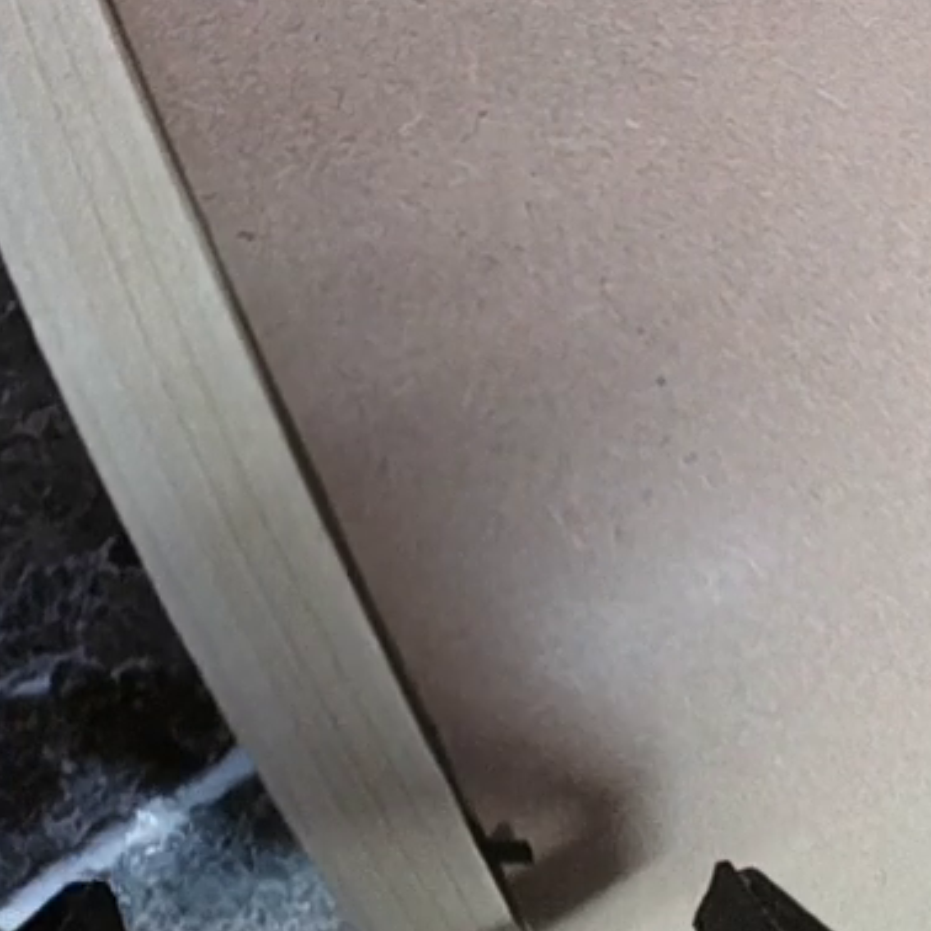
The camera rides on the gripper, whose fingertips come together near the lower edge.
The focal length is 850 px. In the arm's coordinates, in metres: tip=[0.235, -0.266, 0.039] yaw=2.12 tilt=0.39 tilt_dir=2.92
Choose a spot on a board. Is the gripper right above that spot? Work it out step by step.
Board: pixel (690, 306)
Going straight down, the gripper lands at: (412, 924)
Error right in the image ≈ 0.036 m
Error up in the image ≈ 0.073 m
Image right, in the arm's axes = (cos(yaw), sin(yaw)) = (cos(2.12), sin(2.12)) = (-0.522, 0.853)
Image up, in the arm's axes = (-sin(yaw), cos(yaw)) = (-0.853, -0.522)
Move = error right × image right + error up × image up = 0.036 × (-0.522, 0.853) + 0.073 × (-0.853, -0.522) = (-0.081, -0.007) m
Target = tip + move = (0.235, -0.266) + (-0.081, -0.007) = (0.154, -0.273) m
Length of the move = √((-0.081)² + (-0.007)²) = 0.081 m
Lined up (within 0.02 m)? 0.081 ≥ 0.02, so no
